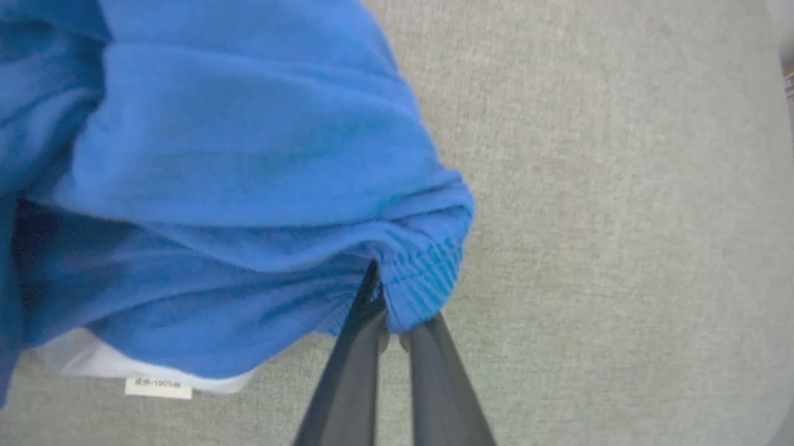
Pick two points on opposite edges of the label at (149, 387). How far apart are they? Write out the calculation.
Real size ≈ 2.8 cm
Opposite edges: (124, 385), (192, 391)
Size in pixels = √((192 - 124)² + (391 - 385)²) = 68 px
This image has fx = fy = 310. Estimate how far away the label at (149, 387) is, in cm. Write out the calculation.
Depth = focal length · real size / size in pixels = 310 · 2.8 / 68 = 12.8 cm
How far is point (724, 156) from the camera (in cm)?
17.3
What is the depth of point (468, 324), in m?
0.134
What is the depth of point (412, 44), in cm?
14.7
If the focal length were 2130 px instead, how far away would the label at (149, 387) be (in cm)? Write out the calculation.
Depth = focal length · real size / size in pixels = 2130 · 2.8 / 68 = 87.7 cm
